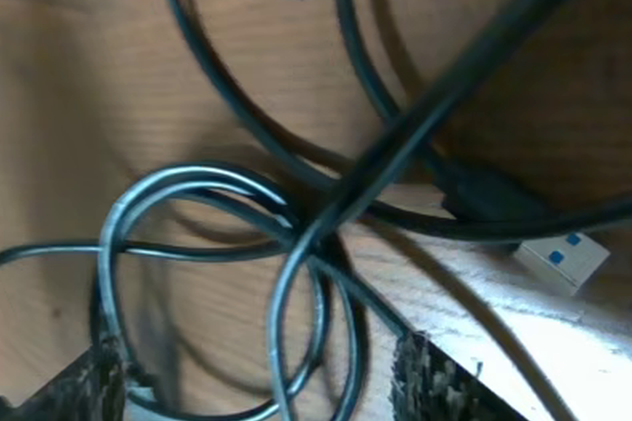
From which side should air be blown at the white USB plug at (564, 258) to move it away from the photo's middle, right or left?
left
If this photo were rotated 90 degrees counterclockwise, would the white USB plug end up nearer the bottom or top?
top
